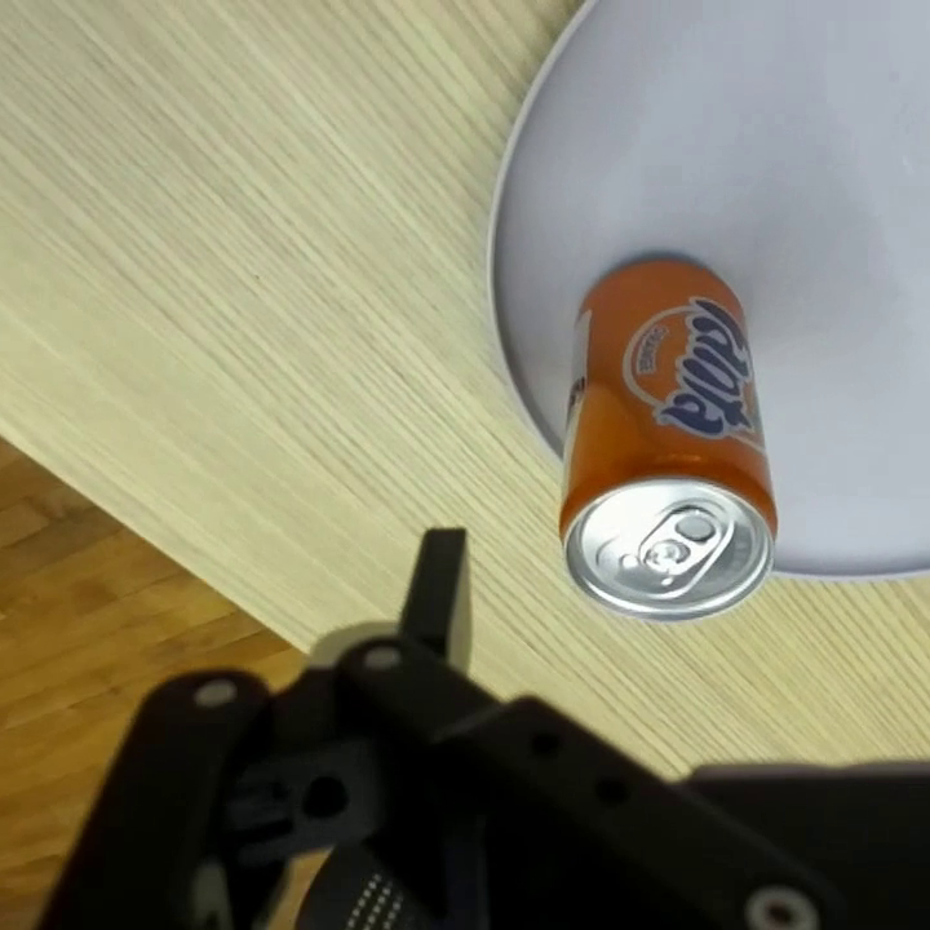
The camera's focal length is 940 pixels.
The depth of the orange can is 0.233 m.
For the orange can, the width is 0.051 m.
